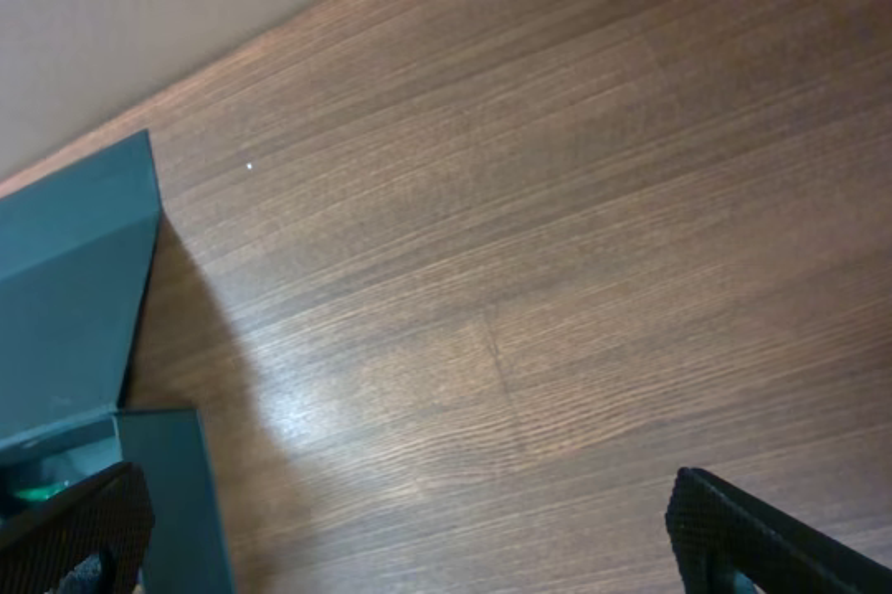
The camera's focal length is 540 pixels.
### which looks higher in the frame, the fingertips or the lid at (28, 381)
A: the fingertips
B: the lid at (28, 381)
B

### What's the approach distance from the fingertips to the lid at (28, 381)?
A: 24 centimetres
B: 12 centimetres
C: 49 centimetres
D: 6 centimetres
A

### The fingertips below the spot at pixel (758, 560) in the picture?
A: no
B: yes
A

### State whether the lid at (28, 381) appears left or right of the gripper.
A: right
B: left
B

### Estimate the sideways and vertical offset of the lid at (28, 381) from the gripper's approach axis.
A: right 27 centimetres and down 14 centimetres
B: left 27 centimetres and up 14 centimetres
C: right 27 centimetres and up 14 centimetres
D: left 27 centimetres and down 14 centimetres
D

